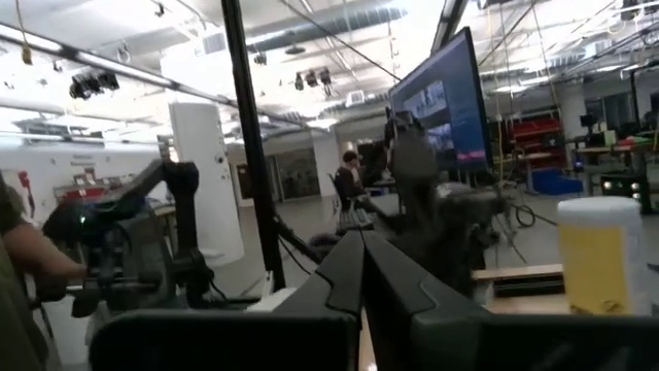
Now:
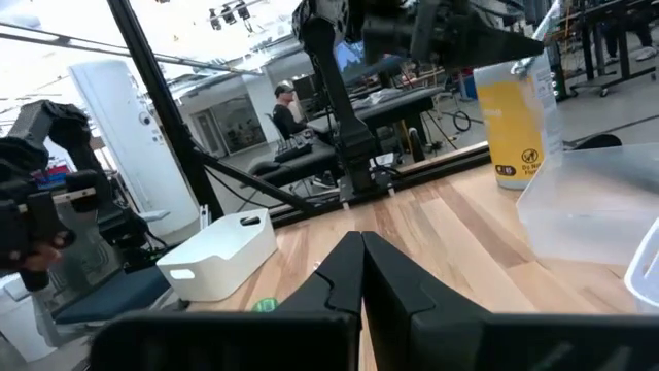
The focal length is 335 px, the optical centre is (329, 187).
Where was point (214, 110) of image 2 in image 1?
[279, 157]
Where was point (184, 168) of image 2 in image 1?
[261, 234]
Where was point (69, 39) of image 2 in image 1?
[180, 85]
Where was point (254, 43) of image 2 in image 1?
[329, 105]
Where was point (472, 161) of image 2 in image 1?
[543, 287]
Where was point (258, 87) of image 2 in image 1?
[324, 143]
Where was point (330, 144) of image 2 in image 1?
[392, 229]
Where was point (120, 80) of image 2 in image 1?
[209, 122]
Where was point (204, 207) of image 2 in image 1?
[269, 273]
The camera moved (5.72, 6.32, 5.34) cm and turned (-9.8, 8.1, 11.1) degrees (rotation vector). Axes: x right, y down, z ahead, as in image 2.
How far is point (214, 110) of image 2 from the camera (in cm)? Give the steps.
In image 1: (279, 157)
Lens distortion: small
Without the rotation = (279, 157) rotated by (9.8, -8.1, -11.1) degrees = (216, 112)
Shift in x = 216 - 214 = 2 px, too small to triangulate
Depth ≈ 510.9 cm
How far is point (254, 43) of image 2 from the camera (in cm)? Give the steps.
In image 1: (329, 105)
Lens distortion: small
Without the rotation = (329, 105) rotated by (9.8, -8.1, -11.1) degrees = (257, 46)
Shift in x = 257 - 254 = 3 px, too small to triangulate
Depth ≈ 505.4 cm
